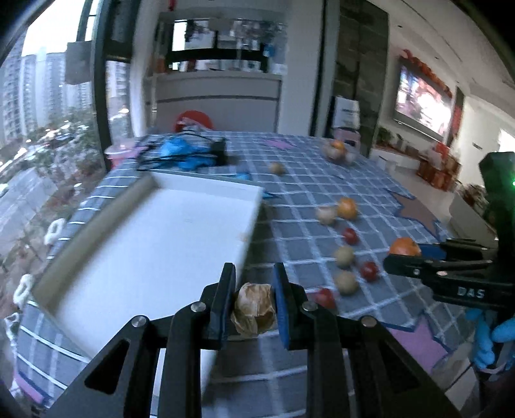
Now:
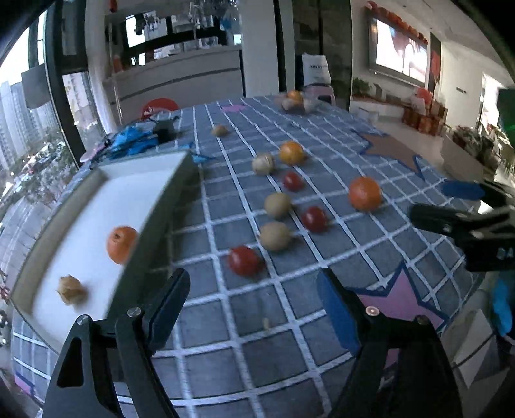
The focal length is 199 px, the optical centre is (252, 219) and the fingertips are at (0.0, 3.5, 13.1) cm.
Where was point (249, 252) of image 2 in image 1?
[332, 293]
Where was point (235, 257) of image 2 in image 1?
[321, 295]
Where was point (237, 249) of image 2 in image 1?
[322, 290]
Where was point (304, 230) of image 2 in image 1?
[360, 278]
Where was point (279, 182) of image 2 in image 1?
[339, 234]
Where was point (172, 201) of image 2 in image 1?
[251, 235]
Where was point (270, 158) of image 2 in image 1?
[332, 211]
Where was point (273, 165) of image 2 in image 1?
[333, 217]
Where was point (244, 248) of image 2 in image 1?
[326, 289]
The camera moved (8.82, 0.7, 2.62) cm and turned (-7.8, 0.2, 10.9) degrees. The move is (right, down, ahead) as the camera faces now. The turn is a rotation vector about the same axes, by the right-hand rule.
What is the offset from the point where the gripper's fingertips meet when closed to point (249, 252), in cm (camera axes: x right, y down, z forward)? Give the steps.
Match in image 1: (332, 293)
Lens distortion: too large to triangulate
Depth ≈ 15.2 cm
Right of the camera = (x - centre x) * depth / focal length = (249 - 252) * 15.2 / 199 = -0.2 cm
Down from the camera = (y - centre y) * depth / focal length = (252 - 219) * 15.2 / 199 = 2.5 cm
Offset = (right, down, depth) - fingertips = (-0.2, 2.5, 15.2) - (0.0, 3.5, 13.1) = (-0.2, -1.0, 2.1) cm
If I closed now, would that point be between the fingertips? no
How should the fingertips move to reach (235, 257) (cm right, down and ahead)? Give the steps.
Match in image 1: (321, 295)
Lens distortion: too large to triangulate
Depth ≈ 14.8 cm
Right of the camera = (x - centre x) * depth / focal length = (235 - 252) * 14.8 / 199 = -1.3 cm
Down from the camera = (y - centre y) * depth / focal length = (257 - 219) * 14.8 / 199 = 2.8 cm
Offset = (right, down, depth) - fingertips = (-1.3, 2.8, 14.8) - (0.0, 3.5, 13.1) = (-1.3, -0.7, 1.7) cm
If I closed now, would that point be between the fingertips? no
